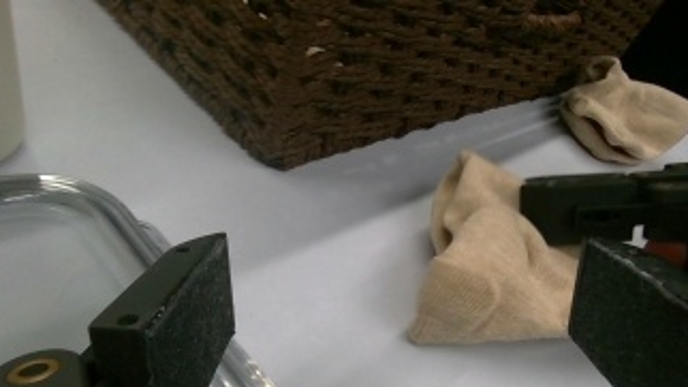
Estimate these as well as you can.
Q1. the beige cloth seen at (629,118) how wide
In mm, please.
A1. 76 millimeters or so.

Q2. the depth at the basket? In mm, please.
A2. Roughly 177 millimeters.

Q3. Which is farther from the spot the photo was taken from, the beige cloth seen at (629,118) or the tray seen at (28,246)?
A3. Probably the beige cloth.

